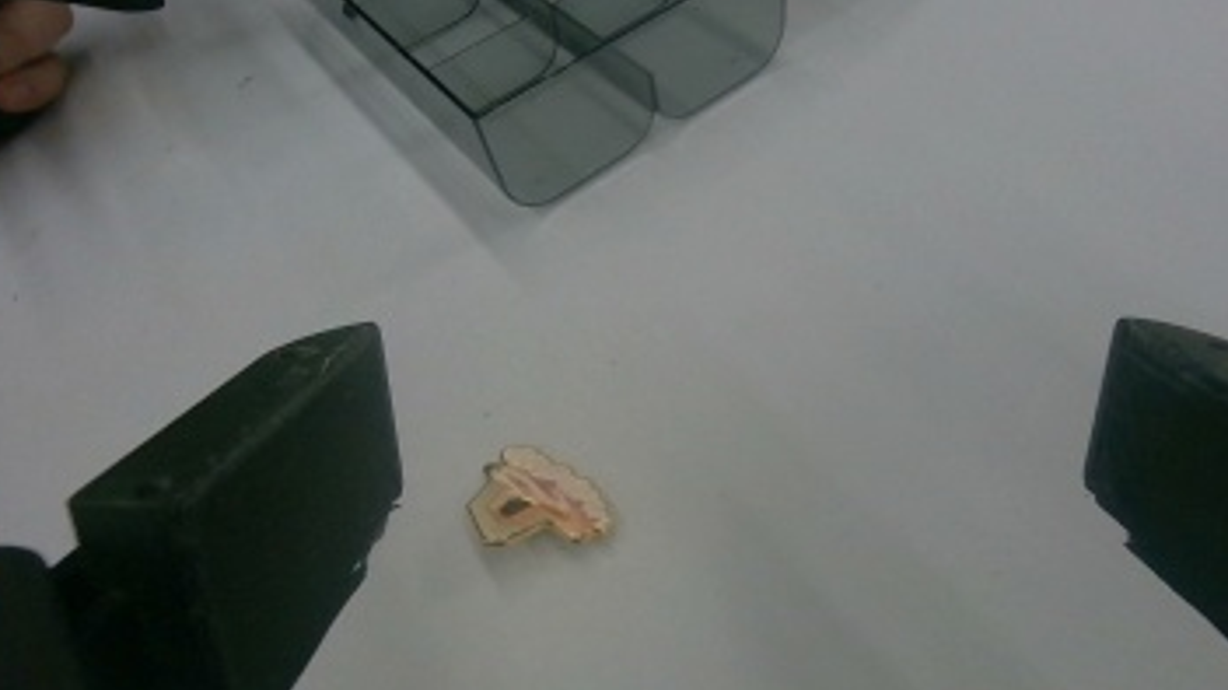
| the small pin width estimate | 3.2 cm. |
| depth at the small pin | 18.8 cm. |
